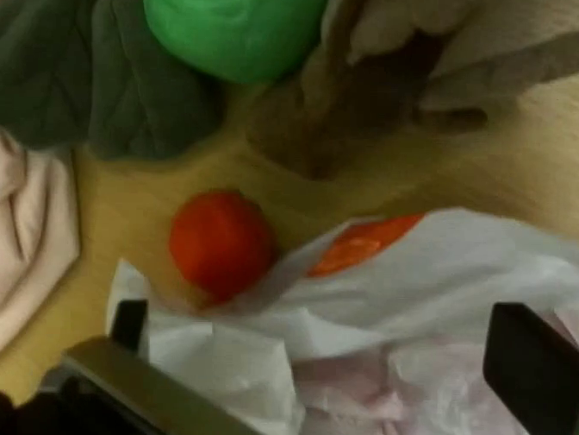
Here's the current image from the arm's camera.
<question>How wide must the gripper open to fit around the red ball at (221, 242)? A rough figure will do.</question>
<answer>4 cm or so.</answer>
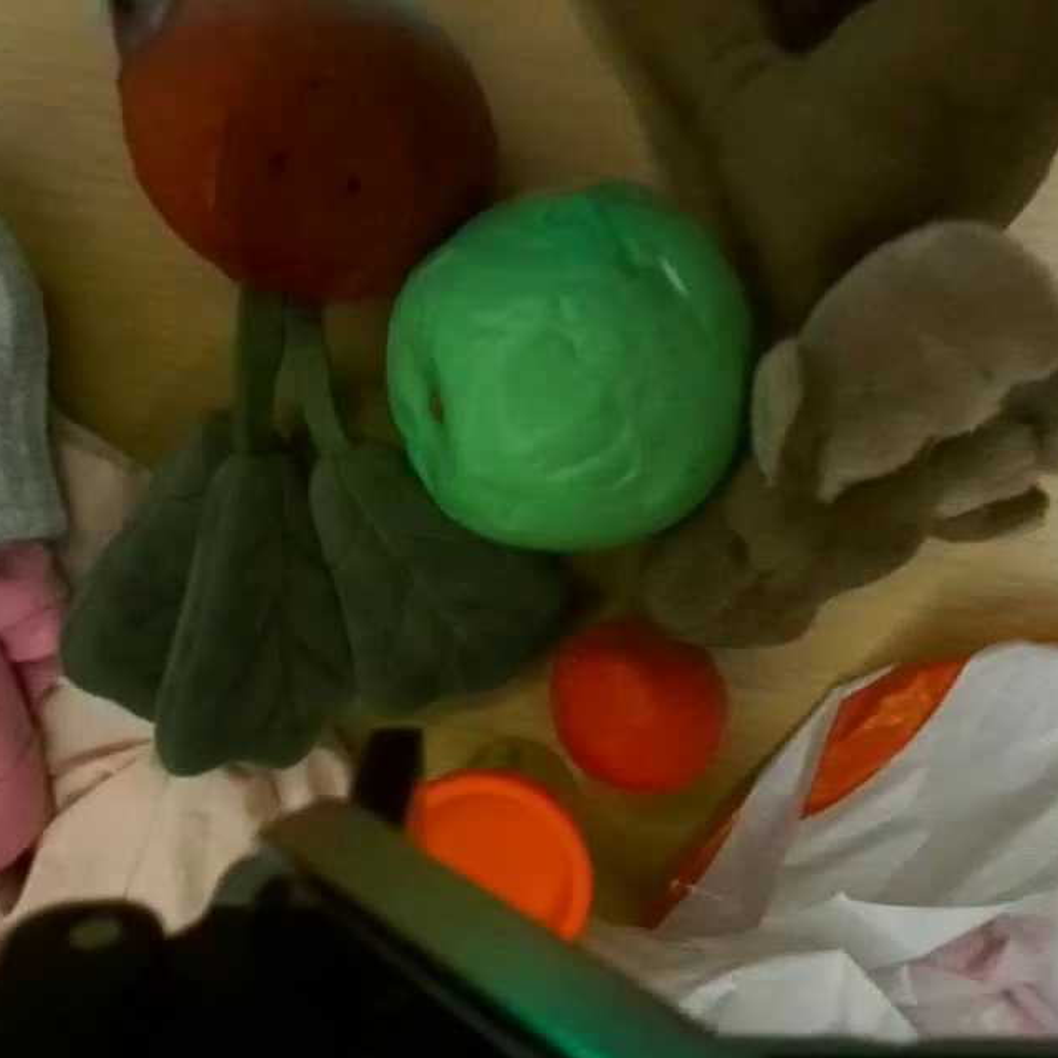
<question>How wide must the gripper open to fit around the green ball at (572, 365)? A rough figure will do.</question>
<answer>8 cm or so.</answer>
